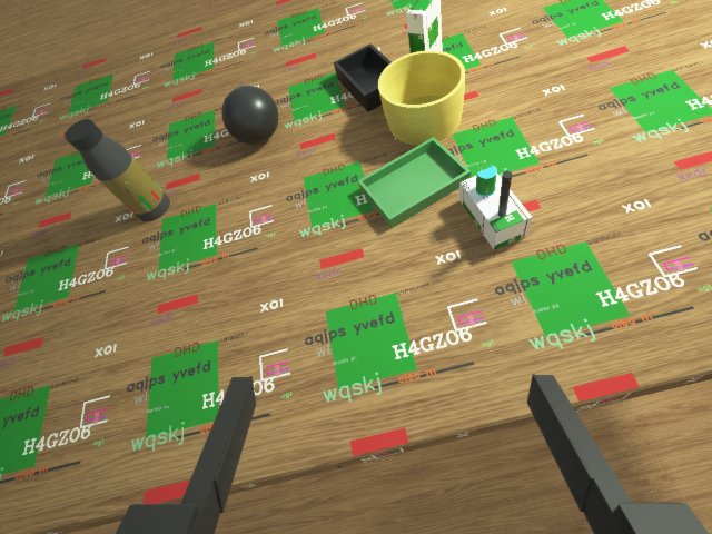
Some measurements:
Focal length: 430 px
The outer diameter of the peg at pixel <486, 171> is 0.017 meters.
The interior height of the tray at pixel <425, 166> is 0.012 meters.
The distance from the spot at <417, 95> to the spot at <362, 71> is 0.094 meters.
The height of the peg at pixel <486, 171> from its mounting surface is 0.025 meters.
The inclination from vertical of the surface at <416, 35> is 0 degrees.
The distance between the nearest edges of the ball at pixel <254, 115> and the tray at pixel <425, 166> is 0.136 meters.
